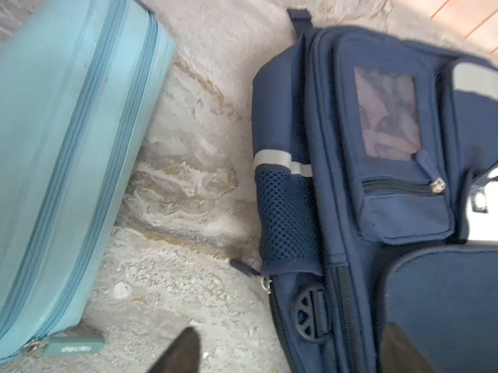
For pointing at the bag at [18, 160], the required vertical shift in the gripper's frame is up.
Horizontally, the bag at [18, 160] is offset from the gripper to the left.
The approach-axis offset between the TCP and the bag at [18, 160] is 0.073 meters.
